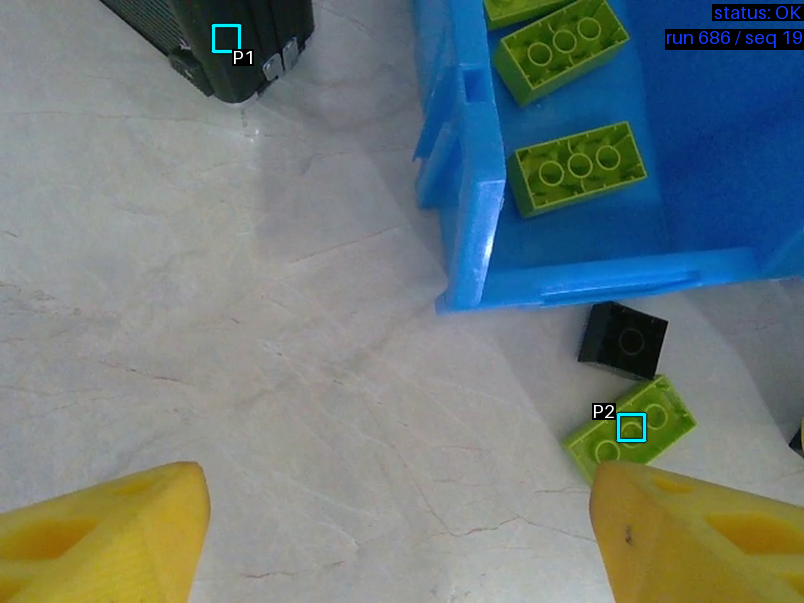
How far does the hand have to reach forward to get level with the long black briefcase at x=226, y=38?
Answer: 156 mm.
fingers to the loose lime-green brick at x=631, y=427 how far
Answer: Close to 204 mm.
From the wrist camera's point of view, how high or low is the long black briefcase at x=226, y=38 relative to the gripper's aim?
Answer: Approximately 82 mm up.
